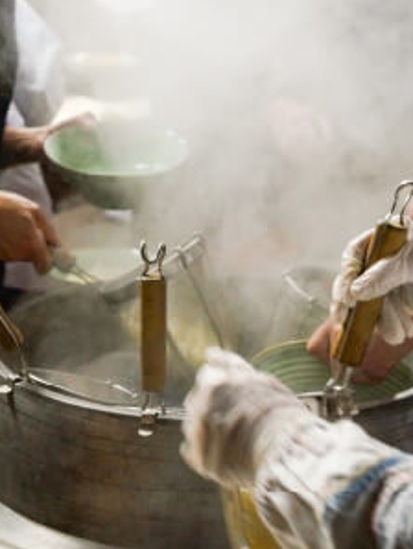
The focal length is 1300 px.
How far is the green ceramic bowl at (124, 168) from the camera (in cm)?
307.8
